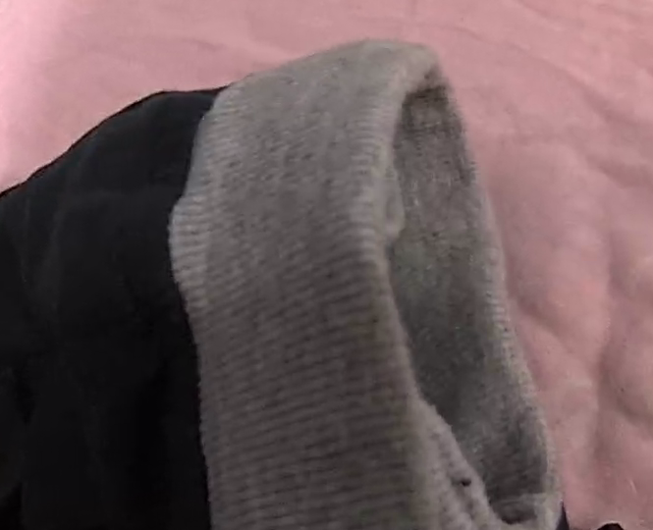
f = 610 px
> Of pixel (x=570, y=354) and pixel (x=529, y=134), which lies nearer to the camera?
pixel (x=570, y=354)
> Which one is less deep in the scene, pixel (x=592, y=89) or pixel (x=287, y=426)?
pixel (x=287, y=426)
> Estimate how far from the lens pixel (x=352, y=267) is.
7.3 cm
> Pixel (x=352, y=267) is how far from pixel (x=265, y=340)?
1.5 cm
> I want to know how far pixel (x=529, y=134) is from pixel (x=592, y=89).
2.3 cm
